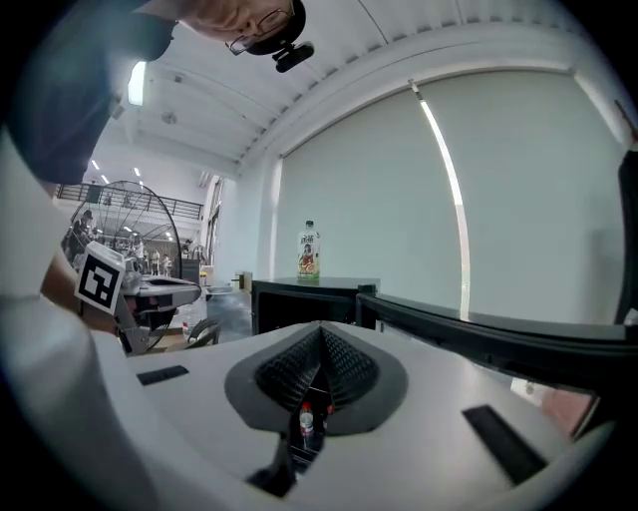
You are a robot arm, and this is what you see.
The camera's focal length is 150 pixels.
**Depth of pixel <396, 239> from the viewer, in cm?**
About 95.1 cm

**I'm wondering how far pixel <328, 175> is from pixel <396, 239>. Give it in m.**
About 0.928 m

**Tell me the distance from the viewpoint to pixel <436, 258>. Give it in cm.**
About 77.5 cm

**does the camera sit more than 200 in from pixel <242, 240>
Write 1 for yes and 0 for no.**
0

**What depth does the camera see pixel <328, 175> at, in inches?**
About 55.6 in

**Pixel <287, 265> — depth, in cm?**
About 172.0 cm

